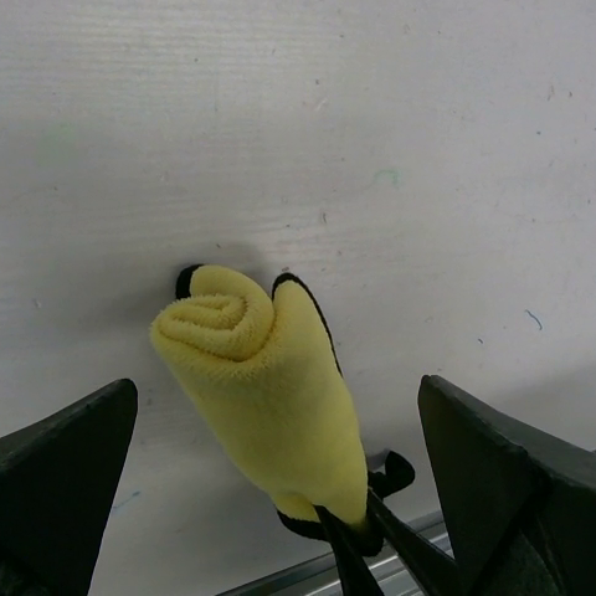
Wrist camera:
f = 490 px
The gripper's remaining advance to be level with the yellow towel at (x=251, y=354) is 14 mm.
